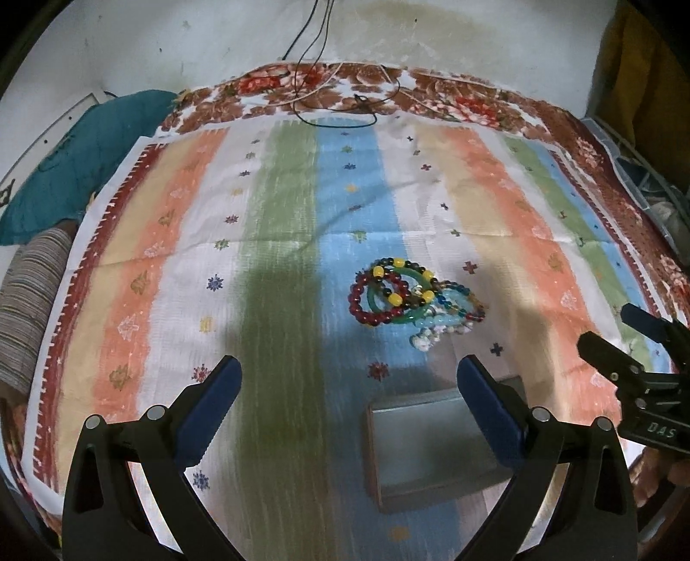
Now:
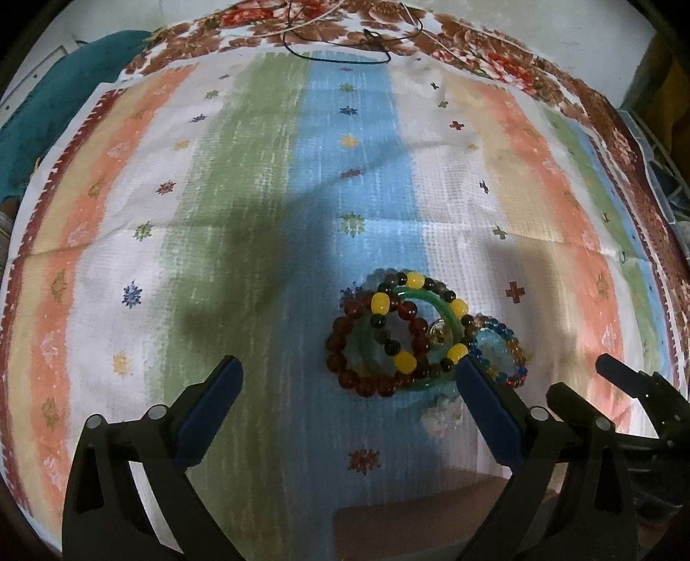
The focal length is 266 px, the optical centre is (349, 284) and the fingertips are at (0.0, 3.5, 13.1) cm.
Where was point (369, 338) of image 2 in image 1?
[373, 294]
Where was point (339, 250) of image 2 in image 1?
[352, 250]
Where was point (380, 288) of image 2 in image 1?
[377, 264]
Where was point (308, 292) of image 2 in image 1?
[335, 273]
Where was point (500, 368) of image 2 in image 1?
[460, 307]
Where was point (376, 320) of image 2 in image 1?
[376, 279]
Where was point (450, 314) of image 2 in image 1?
[422, 279]
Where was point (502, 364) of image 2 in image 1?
[462, 306]
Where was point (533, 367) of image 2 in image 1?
[490, 312]
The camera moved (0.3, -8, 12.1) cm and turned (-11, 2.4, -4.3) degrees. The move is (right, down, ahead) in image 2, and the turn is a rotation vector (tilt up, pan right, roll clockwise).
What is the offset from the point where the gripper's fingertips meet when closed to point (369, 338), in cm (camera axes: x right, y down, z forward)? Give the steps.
In image 1: (373, 294)
Lens distortion: small
With the camera's turn undone = (373, 294) rotated by (11, -2.4, 4.3) degrees = (363, 244)
Parallax in y = 244 - 338 = -94 px
Pixels from centre = 244 - 284 = -40 px
Depth = (focal length · move down - pixels from centre · move ahead) / parallax = (266 · (-8) - (-40) · 12.1) / (-94) = (-2128 - (-484)) / (-94) = -1644 / (-94) = 17.5 cm
Right of the camera = (x - centre x) · depth / focal length = (369 - 349) · 17.5 / 266 = 1.3 cm
Down from the camera = (y - centre y) · depth / focal length = (338 - 284) · 17.5 / 266 = 3.6 cm
Offset = (right, down, depth) - fingertips = (1.3, 3.6, 17.5) - (0.0, 3.5, 13.1) = (1.3, 0.1, 4.4) cm
Between the fingers? no
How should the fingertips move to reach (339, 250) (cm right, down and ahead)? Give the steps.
In image 1: (352, 250)
Lens distortion: small
With the camera's turn undone = (352, 250) rotated by (11, -2.4, 4.3) degrees = (345, 196)
Parallax in y = 196 - 250 = -54 px
Pixels from centre = 196 - 284 = -88 px
Depth = (focal length · move down - pixels from centre · move ahead) / parallax = (266 · (-8) - (-88) · 12.1) / (-54) = (-2128 - (-1064.8)) / (-54) = -1063.2 / (-54) = 19.7 cm
Right of the camera = (x - centre x) · depth / focal length = (339 - 349) · 19.7 / 266 = -0.7 cm
Down from the camera = (y - centre y) · depth / focal length = (250 - 284) · 19.7 / 266 = -2.5 cm
Offset = (right, down, depth) - fingertips = (-0.7, -2.5, 19.7) - (0.0, 3.5, 13.1) = (-0.7, -6.0, 6.6) cm
Between the fingers? no
